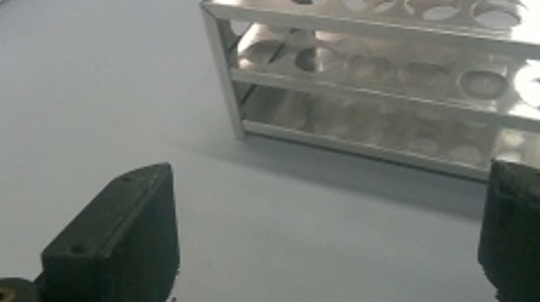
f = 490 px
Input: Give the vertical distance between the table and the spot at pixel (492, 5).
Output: 7.4 cm
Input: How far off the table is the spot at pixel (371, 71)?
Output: 4.8 cm
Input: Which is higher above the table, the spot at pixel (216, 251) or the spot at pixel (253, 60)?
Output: The spot at pixel (253, 60)
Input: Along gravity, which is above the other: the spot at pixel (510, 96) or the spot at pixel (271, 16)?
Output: The spot at pixel (271, 16)
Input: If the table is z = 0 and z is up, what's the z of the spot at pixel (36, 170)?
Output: 0.0 cm
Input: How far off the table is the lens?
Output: 16.3 cm
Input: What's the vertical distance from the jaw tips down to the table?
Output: 7.3 cm
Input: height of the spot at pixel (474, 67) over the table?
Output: 5.5 cm
